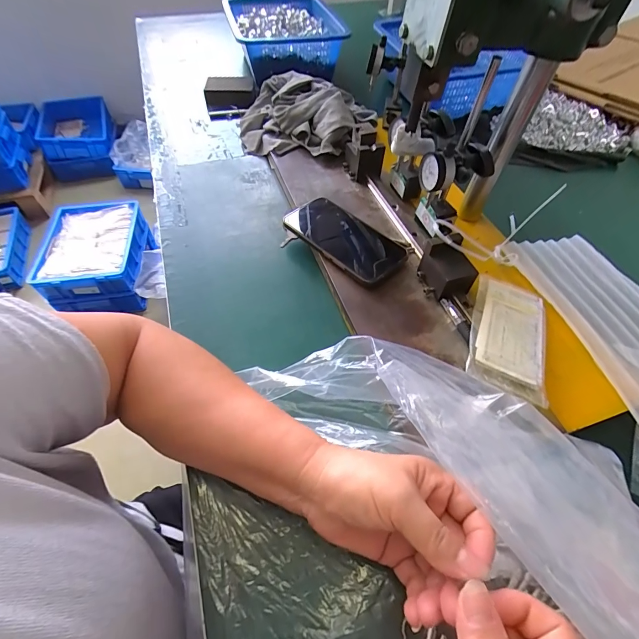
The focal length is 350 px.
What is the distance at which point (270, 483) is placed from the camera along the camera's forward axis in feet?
0.844

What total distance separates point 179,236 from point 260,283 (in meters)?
0.144

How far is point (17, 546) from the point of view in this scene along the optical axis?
0.164 metres

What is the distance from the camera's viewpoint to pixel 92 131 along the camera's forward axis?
6.805 ft

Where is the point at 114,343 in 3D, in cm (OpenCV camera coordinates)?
(-17.0, 2.0, 29.4)

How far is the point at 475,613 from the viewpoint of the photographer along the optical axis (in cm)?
18.2

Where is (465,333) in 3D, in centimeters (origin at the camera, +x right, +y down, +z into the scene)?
(15.1, 1.4, 36.5)

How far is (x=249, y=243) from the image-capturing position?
488mm

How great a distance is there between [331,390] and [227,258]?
244 millimetres

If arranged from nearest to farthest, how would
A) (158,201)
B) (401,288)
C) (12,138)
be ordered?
(401,288) < (158,201) < (12,138)

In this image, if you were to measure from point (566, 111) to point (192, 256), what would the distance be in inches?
28.64

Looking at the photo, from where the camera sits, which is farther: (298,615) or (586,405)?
(586,405)

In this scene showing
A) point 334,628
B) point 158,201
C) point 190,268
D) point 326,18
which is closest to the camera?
point 334,628

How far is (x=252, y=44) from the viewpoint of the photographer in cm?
66.0

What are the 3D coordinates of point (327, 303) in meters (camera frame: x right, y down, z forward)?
(0.009, -0.019, 0.425)

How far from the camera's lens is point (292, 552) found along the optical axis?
0.893 ft

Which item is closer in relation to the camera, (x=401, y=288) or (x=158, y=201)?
(x=401, y=288)

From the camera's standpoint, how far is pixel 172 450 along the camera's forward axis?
284mm

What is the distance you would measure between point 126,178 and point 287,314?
185.3 centimetres

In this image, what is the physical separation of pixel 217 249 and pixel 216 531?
1.094 feet

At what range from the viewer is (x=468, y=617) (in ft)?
0.599

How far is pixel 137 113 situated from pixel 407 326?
1.975 meters

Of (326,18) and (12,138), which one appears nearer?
(326,18)
